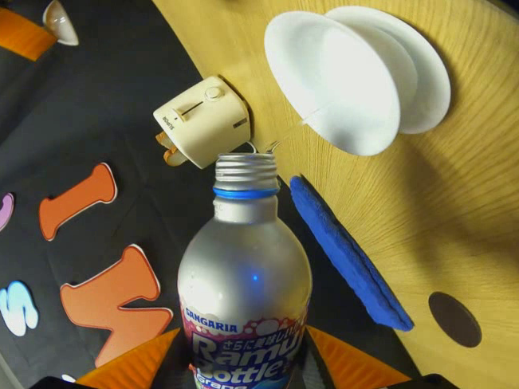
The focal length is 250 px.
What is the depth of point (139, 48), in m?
0.464
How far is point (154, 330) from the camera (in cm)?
45.8
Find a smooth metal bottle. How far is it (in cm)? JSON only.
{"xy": [243, 272], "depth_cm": 9.1}
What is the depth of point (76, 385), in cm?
6.3
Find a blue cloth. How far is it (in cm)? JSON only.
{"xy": [350, 260], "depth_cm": 36.5}
